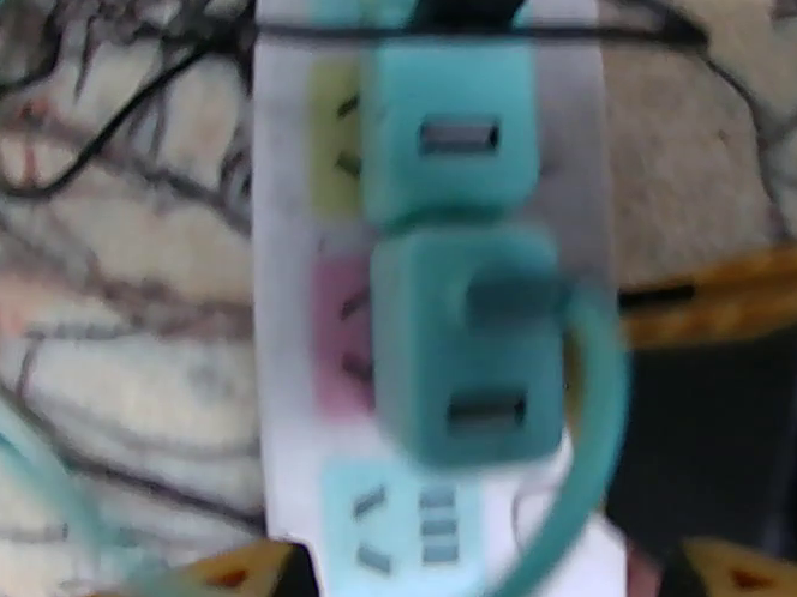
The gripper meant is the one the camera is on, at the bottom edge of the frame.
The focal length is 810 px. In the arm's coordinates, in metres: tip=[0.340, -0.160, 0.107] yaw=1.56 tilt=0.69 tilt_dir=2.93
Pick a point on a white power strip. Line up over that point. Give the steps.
White power strip: at (574, 132)
Spot straight below the gripper: (398, 469)
Gap right in the picture ~ 0.041 m
Gap up in the picture ~ 0.074 m
Picture right, in the arm's axes = (cos(yaw), sin(yaw)) = (cos(1.56), sin(1.56)) = (0.011, 1.000)
Picture up, in the arm's axes = (-sin(yaw), cos(yaw)) = (-1.000, 0.011)
Move = gap right * picture right + gap up * picture up = 0.041 * (0.011, 1.000) + 0.074 * (-1.000, 0.011) = (-0.074, 0.042) m
Goal = tip + move = (0.340, -0.160) + (-0.074, 0.042) = (0.266, -0.118) m
Length of the move = sqrt((-0.074)**2 + 0.042**2) = 0.085 m
Lined up to begin with (within 0.02 m)? 0.085 >= 0.02, so no
